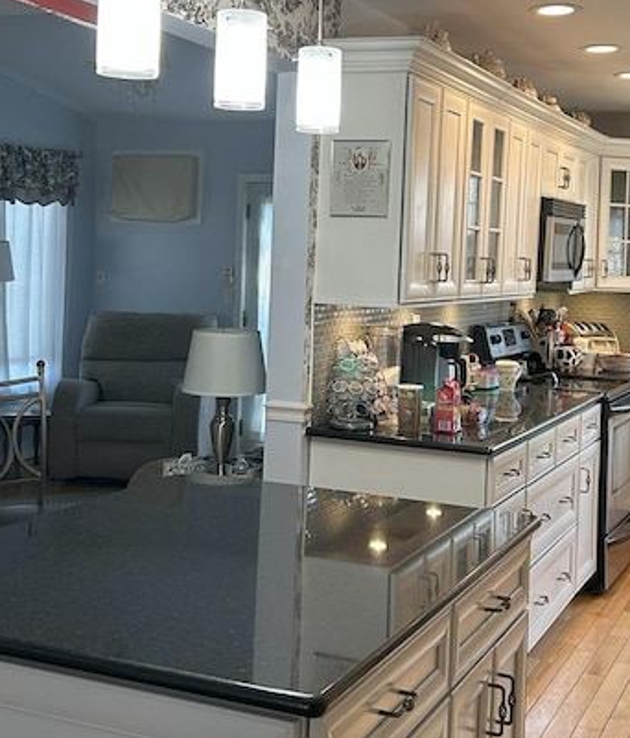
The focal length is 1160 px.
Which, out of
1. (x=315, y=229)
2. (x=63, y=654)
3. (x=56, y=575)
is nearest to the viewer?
(x=63, y=654)

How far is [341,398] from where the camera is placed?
416cm

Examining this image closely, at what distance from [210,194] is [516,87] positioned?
160cm

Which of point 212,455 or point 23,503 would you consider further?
point 212,455

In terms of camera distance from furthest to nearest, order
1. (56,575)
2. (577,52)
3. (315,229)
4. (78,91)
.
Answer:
(577,52) → (315,229) → (78,91) → (56,575)

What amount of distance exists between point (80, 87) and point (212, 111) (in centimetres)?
91

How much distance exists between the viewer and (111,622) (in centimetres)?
180

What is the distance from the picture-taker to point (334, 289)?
4.03 metres

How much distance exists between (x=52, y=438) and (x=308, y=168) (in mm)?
1335

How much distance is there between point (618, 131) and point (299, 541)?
5467 millimetres

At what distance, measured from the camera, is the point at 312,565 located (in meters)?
2.18

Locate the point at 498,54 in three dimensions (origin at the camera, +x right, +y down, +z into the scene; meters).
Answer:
(0.83, -1.42, 5.18)

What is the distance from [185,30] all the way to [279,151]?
79 cm

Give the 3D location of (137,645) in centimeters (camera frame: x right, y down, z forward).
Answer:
(-26, 40, 171)

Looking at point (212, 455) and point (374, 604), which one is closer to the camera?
point (374, 604)

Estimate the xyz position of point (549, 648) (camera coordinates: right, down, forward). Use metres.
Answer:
(0.93, 1.11, 4.63)

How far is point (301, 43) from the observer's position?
393cm

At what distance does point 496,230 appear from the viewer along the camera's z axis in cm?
487

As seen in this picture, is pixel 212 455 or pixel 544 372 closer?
pixel 212 455

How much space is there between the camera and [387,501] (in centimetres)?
277

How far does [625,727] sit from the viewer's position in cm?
384

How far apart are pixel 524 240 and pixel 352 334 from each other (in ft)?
4.10

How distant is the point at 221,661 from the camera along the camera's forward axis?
166 cm
